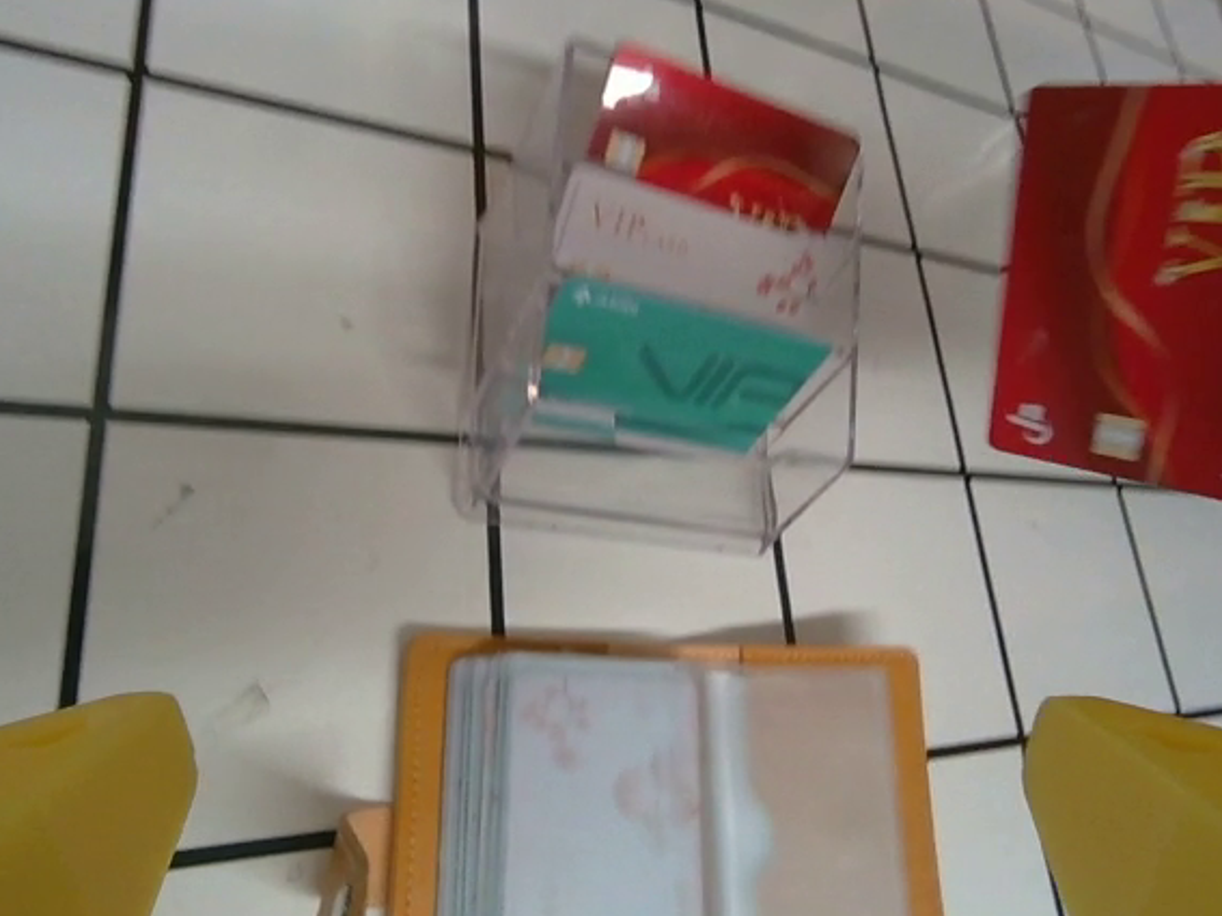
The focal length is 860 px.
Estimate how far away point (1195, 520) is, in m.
0.403
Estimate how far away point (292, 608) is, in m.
0.209
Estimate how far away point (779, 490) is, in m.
0.291
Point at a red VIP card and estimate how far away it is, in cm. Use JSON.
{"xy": [1149, 259], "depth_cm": 16.3}
